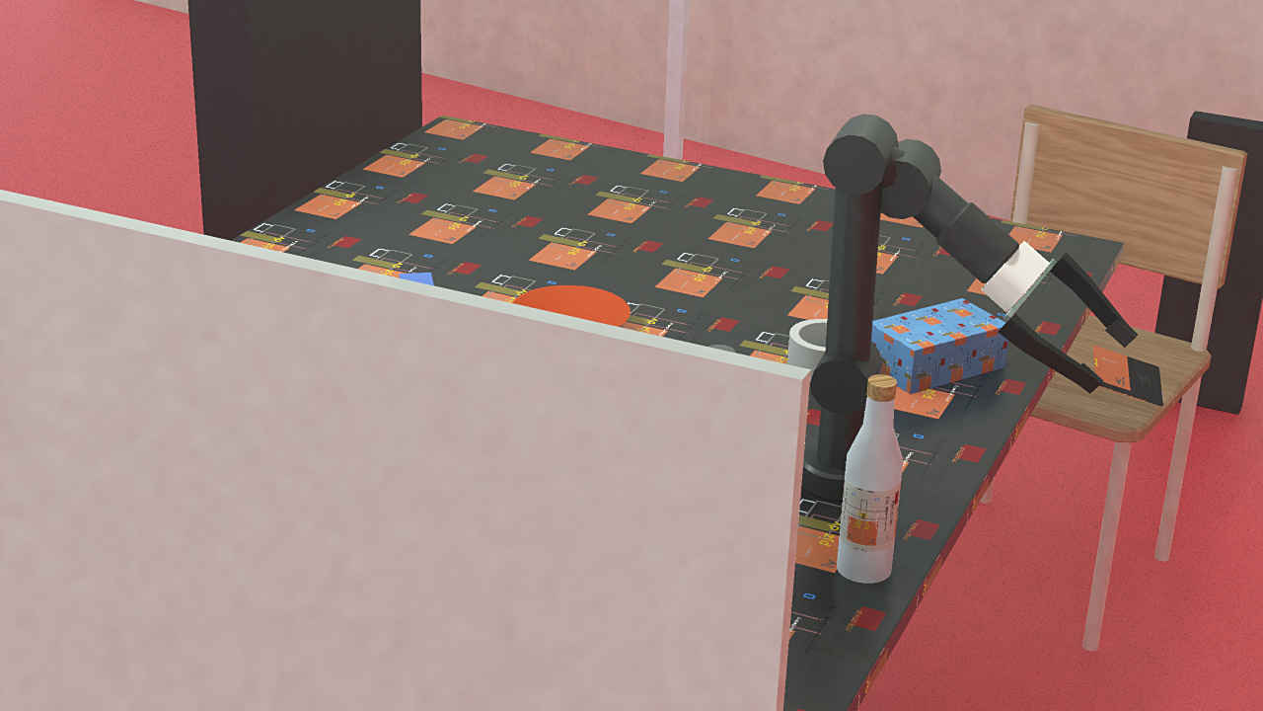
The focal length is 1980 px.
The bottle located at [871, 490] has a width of 0.06 metres.
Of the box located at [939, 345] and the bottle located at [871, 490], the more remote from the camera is the box.
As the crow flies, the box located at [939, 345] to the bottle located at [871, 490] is 0.50 metres.
